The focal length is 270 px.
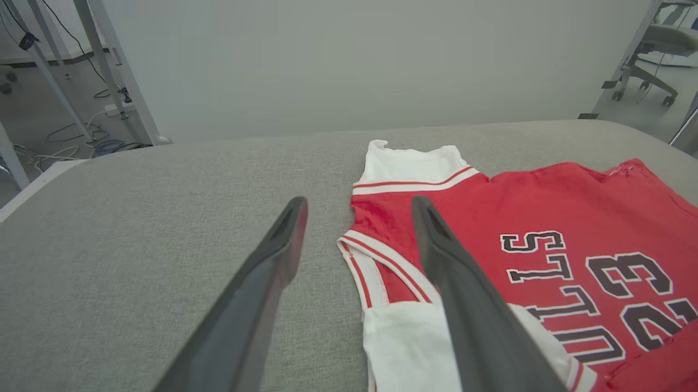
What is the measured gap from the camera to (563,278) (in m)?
0.228

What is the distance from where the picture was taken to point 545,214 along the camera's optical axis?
28.5 cm

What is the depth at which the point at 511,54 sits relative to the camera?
0.611 metres

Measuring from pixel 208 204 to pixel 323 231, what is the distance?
13.7 centimetres

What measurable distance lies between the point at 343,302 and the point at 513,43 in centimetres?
68.3

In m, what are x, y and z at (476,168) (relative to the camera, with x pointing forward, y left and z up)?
(0.354, -0.170, 0.024)

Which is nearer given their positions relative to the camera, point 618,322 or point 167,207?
point 618,322

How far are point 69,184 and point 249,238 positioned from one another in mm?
297

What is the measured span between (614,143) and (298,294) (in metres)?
0.573

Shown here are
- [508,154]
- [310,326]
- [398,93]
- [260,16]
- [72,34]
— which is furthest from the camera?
[72,34]

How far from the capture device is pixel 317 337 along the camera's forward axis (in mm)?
193

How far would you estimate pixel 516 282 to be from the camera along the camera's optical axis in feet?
0.734

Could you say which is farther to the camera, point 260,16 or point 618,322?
point 260,16

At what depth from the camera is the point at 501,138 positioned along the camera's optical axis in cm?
43.9

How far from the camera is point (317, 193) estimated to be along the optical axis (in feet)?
1.017

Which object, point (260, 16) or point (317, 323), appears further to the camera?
point (260, 16)

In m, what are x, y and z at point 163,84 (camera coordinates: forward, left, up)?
(0.591, 0.419, 0.232)

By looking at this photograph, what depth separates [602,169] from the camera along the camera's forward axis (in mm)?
367

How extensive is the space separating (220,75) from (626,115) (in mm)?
2228

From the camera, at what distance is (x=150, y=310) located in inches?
8.02

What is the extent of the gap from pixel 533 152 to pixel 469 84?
0.321 metres

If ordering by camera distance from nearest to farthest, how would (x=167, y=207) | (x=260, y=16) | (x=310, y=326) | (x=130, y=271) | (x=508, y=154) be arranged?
(x=310, y=326) < (x=130, y=271) < (x=167, y=207) < (x=508, y=154) < (x=260, y=16)

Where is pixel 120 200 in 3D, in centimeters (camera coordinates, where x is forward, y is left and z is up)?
(30.5, 26.9, -1.6)
